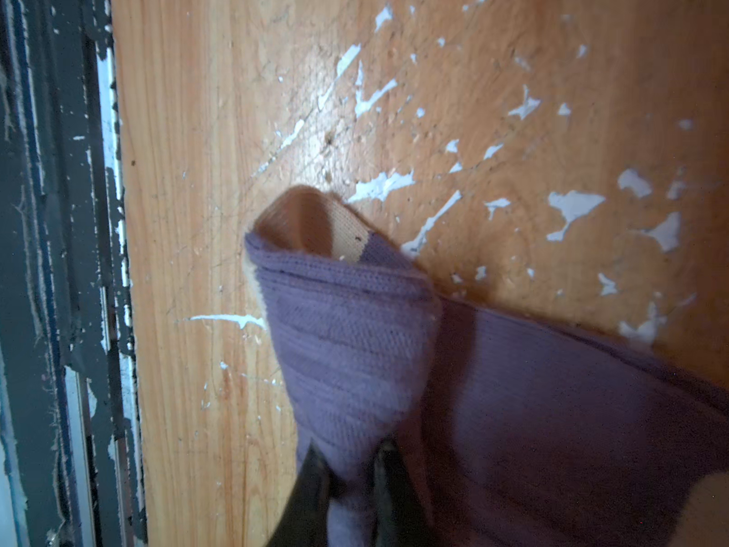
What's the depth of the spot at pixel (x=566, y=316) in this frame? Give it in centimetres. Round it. about 10 centimeters
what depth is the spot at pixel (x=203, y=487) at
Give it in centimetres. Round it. about 16 centimeters
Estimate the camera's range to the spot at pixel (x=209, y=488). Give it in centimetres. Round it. about 16 centimeters
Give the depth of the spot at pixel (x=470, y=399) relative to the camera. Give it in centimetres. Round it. about 11 centimeters
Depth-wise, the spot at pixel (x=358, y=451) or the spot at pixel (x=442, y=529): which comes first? the spot at pixel (x=358, y=451)
